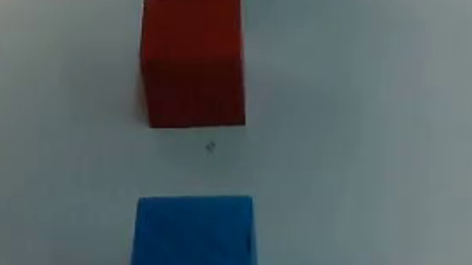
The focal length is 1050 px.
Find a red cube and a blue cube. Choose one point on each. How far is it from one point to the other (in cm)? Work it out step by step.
Red cube: pixel (194, 77), depth ≈ 51.4 cm
Blue cube: pixel (194, 262), depth ≈ 42.2 cm
Difference in the image plane ≈ 8.3 cm
Depth difference = 51.4 - 42.2 = 9.2 cm
Total distance = sqrt(difference in the image plane^2 + depth difference^2) = sqrt(8.3^2 + 9.2^2) = 12.4 cm
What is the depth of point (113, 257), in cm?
49.3
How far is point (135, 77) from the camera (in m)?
0.57
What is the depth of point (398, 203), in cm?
49.9
